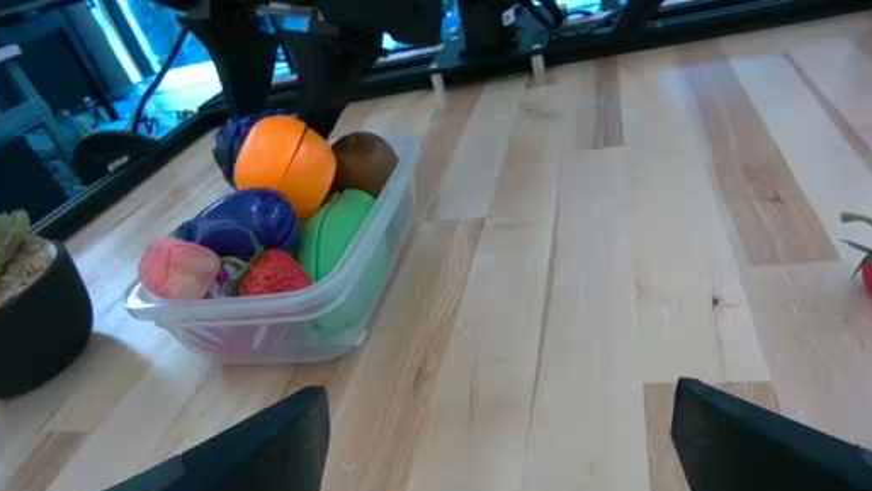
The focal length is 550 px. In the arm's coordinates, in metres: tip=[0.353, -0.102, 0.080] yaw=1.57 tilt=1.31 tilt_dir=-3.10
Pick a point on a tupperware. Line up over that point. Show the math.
Tupperware: pixel (364, 281)
Going straight down, the gripper lands: below the picture
Offset right in the picture ≈ -0.062 m
Offset up in the picture ≈ 0.154 m
Picture right, in the arm's axes = (cos(yaw), sin(yaw)) = (cos(1.57), sin(1.57)) = (0.001, 1.000)
Picture up, in the arm's axes = (-sin(yaw), cos(yaw)) = (-1.000, 0.001)
Move = offset right × picture right + offset up × picture up = -0.062 × (0.001, 1.000) + 0.154 × (-1.000, 0.001) = (-0.154, -0.062) m
Target = tip + move = (0.353, -0.102) + (-0.154, -0.062) = (0.199, -0.164) m
Length of the move = √((-0.154)² + (-0.062)²) = 0.166 m
Lined up before moving (within 0.02 m)? 0.166 ≥ 0.02, so no
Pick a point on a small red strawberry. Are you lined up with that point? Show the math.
Small red strawberry: pixel (274, 274)
Going straight down, the gripper lands: below the picture
Offset right in the picture ≈ -0.094 m
Offset up in the picture ≈ 0.131 m
Picture right, in the arm's axes = (cos(yaw), sin(yaw)) = (cos(1.57), sin(1.57)) = (0.001, 1.000)
Picture up, in the arm's axes = (-sin(yaw), cos(yaw)) = (-1.000, 0.001)
Move = offset right × picture right + offset up × picture up = -0.094 × (0.001, 1.000) + 0.131 × (-1.000, 0.001) = (-0.131, -0.094) m
Target = tip + move = (0.353, -0.102) + (-0.131, -0.094) = (0.222, -0.196) m
Length of the move = √((-0.131)² + (-0.094)²) = 0.161 m
Lined up (within 0.02 m)? 0.161 ≥ 0.02, so no
